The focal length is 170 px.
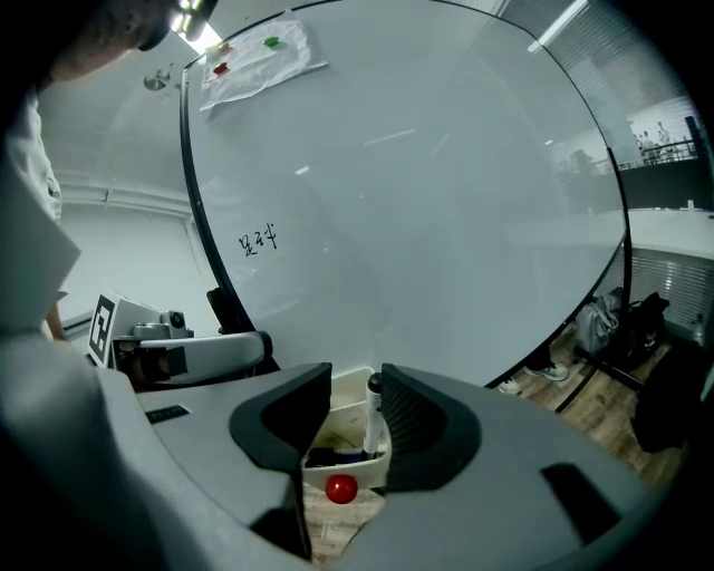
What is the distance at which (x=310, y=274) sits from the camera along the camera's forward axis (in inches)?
7.09

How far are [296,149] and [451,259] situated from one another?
219 mm

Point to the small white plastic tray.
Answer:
[344,407]

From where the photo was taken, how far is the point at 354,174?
0.533 ft

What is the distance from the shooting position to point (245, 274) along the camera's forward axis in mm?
178

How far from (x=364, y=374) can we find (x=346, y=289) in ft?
0.363

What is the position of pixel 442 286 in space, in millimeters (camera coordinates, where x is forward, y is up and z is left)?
(186, -3, -99)

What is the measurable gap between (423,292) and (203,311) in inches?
25.21

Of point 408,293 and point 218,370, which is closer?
point 218,370

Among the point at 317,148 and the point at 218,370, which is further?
the point at 317,148

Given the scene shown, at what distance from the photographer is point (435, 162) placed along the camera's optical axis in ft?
0.526

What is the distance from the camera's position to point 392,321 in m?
0.192

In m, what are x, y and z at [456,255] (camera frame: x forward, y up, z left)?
(0.180, 0.033, -0.116)

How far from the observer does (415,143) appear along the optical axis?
0.511 feet

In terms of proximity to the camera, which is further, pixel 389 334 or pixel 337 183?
pixel 389 334

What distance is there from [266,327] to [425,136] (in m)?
0.302

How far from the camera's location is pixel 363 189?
0.166 m

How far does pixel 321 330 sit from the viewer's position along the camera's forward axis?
0.191 metres
